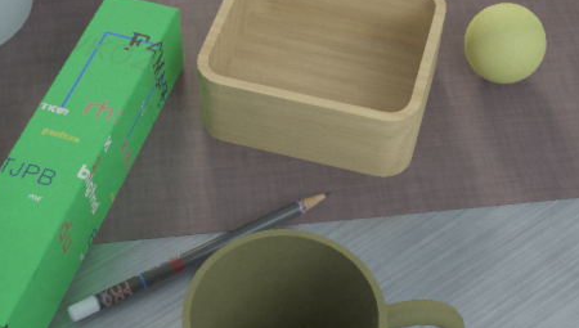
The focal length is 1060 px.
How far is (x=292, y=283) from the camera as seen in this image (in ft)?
1.469

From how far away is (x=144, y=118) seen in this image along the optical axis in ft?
1.786

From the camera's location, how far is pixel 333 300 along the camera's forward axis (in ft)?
1.461

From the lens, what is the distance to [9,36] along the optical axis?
0.596 m

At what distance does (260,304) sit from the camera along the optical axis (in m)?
0.459

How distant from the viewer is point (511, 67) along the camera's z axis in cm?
55.5
